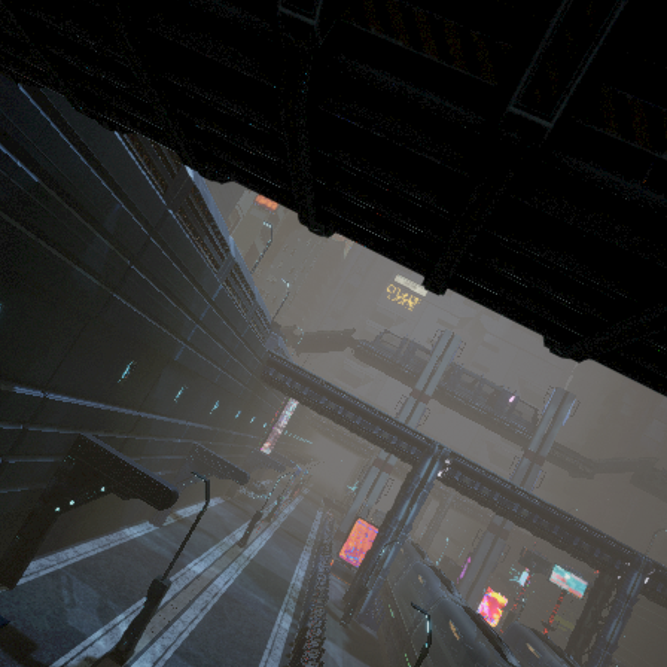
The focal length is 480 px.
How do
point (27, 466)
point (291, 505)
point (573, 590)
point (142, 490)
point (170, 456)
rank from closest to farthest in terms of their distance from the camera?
point (27, 466), point (142, 490), point (170, 456), point (573, 590), point (291, 505)

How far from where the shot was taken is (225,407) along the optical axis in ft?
95.6

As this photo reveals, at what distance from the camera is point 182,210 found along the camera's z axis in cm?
1509

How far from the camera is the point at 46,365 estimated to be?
11804 mm

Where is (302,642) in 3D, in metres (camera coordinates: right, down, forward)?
(-1.25, 12.52, 18.38)

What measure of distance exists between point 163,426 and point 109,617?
773 cm

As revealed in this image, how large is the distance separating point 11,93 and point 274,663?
782 inches

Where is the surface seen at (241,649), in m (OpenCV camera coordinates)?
(-3.55, 12.23, 17.42)

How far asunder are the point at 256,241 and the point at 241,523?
4245 cm

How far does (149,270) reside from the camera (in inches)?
543

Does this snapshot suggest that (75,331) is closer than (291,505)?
Yes

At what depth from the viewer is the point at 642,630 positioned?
4352cm

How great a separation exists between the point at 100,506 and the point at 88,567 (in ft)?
8.25

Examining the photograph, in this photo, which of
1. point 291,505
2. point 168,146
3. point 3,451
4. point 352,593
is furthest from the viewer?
point 291,505

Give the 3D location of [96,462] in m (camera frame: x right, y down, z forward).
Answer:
(-7.31, 3.98, 14.07)

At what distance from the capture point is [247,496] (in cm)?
4753

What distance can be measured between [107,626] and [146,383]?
319 inches

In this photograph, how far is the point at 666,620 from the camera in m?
41.5

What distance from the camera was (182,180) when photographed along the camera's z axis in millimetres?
14077

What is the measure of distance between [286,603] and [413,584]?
29.5ft

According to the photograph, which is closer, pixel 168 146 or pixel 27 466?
pixel 168 146

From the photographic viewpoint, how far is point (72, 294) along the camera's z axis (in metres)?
11.2
